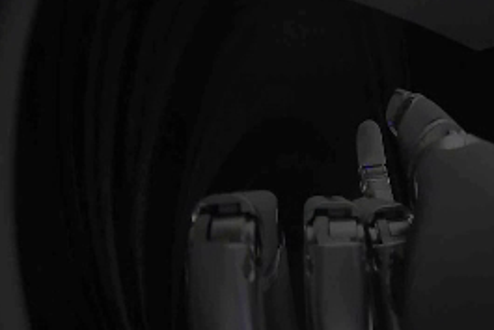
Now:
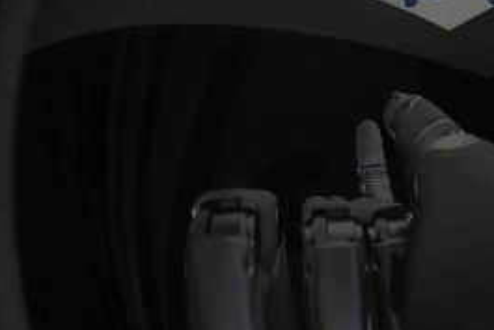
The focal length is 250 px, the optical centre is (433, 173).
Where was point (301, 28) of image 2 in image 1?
out of view
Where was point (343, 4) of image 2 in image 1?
out of view
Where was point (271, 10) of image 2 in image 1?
out of view
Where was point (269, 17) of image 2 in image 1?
out of view
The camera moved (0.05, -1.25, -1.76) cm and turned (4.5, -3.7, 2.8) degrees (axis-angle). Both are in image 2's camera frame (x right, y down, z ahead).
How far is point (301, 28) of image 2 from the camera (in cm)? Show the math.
In image 1: out of view, so can't triangulate
Depth ≈ 30.7 cm
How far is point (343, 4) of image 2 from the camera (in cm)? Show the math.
In image 1: out of view, so can't triangulate
Depth ≈ 29.0 cm
